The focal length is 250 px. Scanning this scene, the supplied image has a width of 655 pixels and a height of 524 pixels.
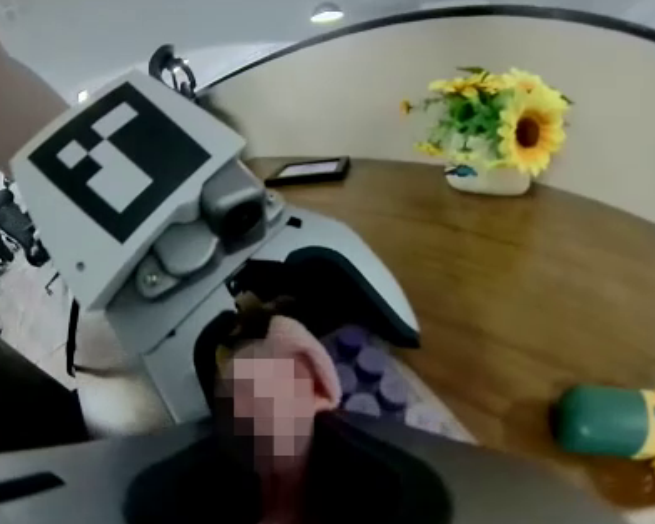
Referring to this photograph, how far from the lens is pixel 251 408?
0.08m

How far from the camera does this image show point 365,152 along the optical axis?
537mm

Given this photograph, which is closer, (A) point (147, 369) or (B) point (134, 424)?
(A) point (147, 369)

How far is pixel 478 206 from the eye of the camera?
0.31 m

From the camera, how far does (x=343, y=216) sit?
33.8cm

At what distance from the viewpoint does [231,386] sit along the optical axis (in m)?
0.09

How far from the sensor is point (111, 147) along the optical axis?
0.07 metres

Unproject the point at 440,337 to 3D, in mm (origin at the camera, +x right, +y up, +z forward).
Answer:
(80, -52, 167)

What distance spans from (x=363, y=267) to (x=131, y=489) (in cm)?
13.5

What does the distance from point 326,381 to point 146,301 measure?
8.8 cm

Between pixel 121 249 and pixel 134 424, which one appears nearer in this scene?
pixel 121 249

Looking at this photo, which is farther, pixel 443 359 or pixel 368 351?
pixel 443 359

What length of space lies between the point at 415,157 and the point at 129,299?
51.7cm

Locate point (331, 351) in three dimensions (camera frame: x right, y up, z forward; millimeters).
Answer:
(3, -52, 142)

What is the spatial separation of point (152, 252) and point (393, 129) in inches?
19.82

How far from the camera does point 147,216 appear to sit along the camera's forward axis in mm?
76

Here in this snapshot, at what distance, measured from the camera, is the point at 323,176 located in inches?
18.19
